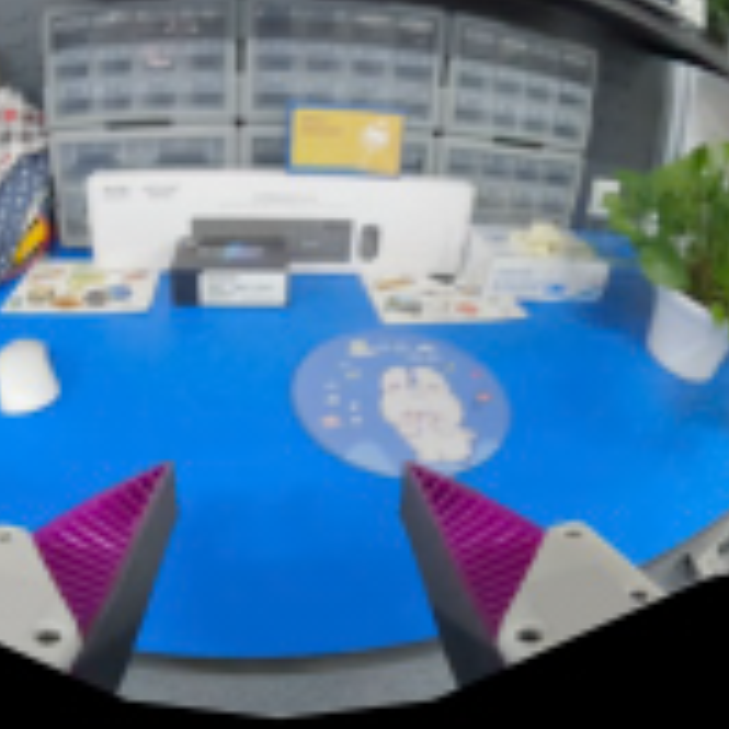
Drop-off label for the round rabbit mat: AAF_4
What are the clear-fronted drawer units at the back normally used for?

Storing and sorting small items

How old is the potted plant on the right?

The photo doesn't show how old the plant is, so I can't tell.

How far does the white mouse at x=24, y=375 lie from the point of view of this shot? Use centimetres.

about 36.6 cm

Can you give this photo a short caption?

Robot gripper over a blue desk

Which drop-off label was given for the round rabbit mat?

The drop-off label for the round rabbit mat is AAF_4.

